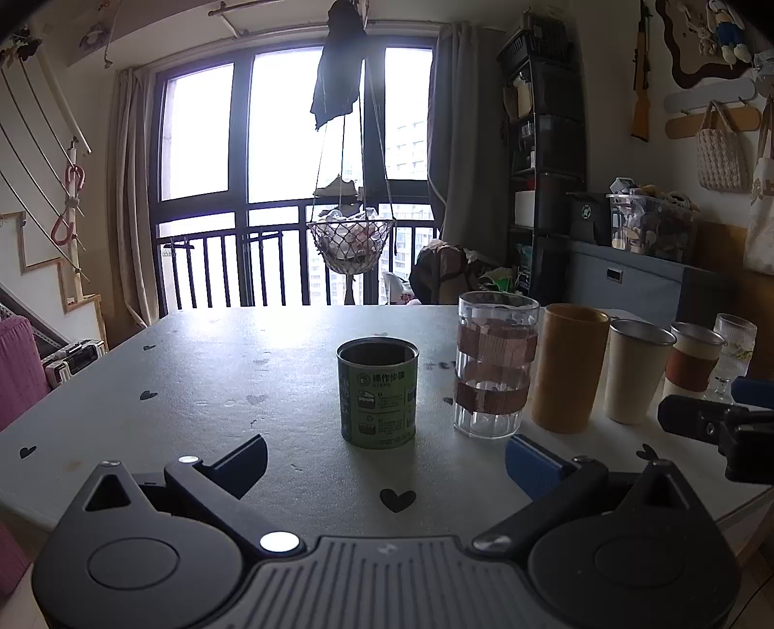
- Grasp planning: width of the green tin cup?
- 6.8 cm.
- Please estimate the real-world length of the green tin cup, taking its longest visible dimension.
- 10.9 cm.
